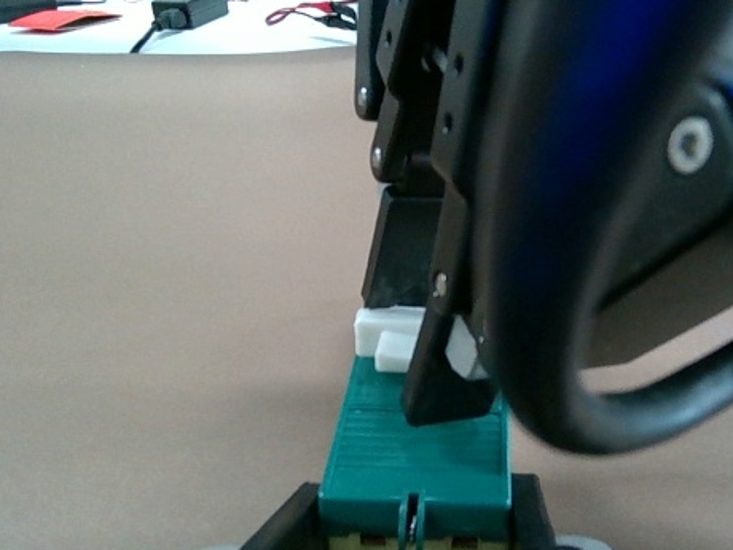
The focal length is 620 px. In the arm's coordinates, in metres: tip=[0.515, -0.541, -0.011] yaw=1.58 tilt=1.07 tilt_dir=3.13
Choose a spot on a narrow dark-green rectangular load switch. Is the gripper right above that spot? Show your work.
Narrow dark-green rectangular load switch: at (419, 464)
Spot straight below the gripper: (417, 509)
Offset right in the image ≈ 0.002 m
Offset up in the image ≈ -0.012 m, after correcting for the viewing angle (in raw pixels, the point is above the landing spot)
Image right, in the arm's axes = (cos(yaw), sin(yaw)) = (cos(1.58), sin(1.58)) = (-0.009, 1.000)
Image up, in the arm's axes = (-sin(yaw), cos(yaw)) = (-1.000, -0.009)
Move = offset right * image right + offset up * image up = 0.002 * (-0.009, 1.000) + (-0.012) * (-1.000, -0.009) = (0.012, 0.002) m
Goal = tip + move = (0.515, -0.541) + (0.012, 0.002) = (0.527, -0.539) m
Length of the move = sqrt(0.012^2 + 0.002^2) = 0.012 m
Lined up (within 0.02 m)? 0.012 < 0.02, so yes
